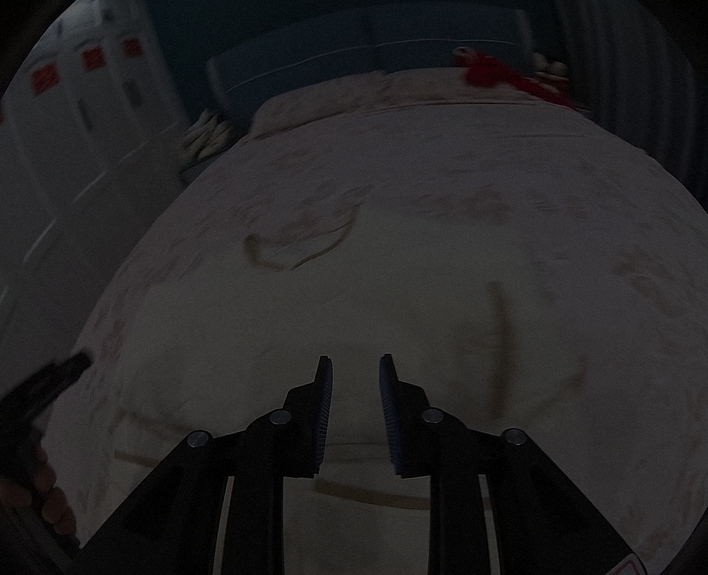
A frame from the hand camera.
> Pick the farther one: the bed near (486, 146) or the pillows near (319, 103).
The pillows.
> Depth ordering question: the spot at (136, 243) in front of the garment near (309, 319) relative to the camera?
Nope.
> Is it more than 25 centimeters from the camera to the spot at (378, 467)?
Nope.
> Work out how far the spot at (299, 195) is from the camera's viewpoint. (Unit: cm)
Approx. 51.6 centimeters.
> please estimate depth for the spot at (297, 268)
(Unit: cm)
Approx. 32.7 centimeters.
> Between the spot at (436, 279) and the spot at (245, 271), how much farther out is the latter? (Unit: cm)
Approx. 8.9 centimeters.
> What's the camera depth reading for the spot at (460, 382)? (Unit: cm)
Approx. 19.2 centimeters.
